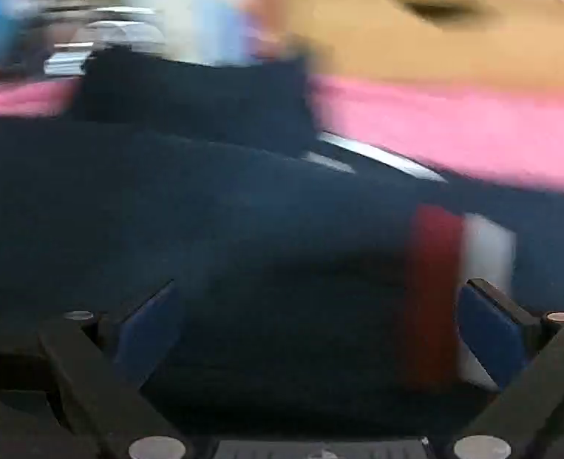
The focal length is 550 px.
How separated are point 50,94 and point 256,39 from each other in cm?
17.6

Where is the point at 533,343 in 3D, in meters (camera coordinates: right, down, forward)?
(0.047, 0.022, 0.096)

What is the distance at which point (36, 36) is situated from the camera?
1.388ft

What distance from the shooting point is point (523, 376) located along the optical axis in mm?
75

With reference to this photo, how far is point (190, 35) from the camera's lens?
44.4 centimetres

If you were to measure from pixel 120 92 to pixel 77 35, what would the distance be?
0.486 feet

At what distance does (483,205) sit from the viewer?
25.7 centimetres

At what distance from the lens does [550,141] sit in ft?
1.18

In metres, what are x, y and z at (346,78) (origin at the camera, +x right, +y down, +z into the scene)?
(0.047, -0.112, 0.402)

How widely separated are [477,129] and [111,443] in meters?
0.36

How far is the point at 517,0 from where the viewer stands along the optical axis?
0.36m

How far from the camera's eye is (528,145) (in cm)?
35.5

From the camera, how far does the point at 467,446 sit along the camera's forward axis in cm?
6.0

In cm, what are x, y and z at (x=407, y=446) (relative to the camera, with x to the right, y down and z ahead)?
(1.4, 2.6, 6.1)

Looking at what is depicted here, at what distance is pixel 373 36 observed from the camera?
38.3 cm
